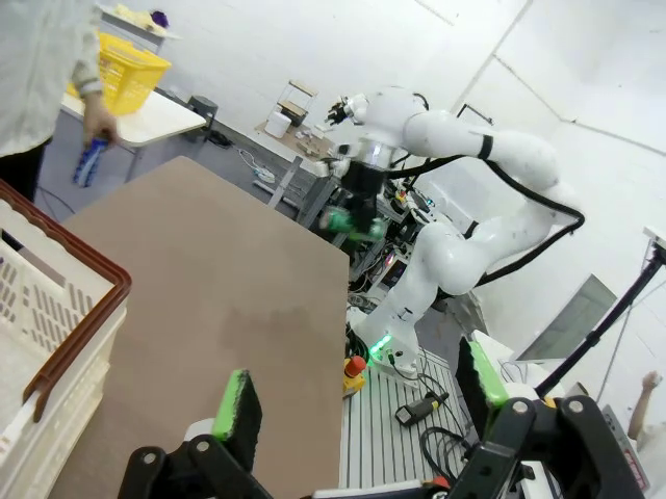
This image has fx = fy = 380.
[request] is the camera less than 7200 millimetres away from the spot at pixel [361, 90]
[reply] Yes.
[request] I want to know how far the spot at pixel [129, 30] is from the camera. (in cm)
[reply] 279.4
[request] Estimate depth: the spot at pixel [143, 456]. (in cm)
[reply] 8.2
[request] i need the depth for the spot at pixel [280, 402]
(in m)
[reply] 0.550
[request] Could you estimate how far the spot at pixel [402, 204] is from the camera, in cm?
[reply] 260.6
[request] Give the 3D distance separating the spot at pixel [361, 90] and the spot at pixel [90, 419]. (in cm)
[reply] 353.9
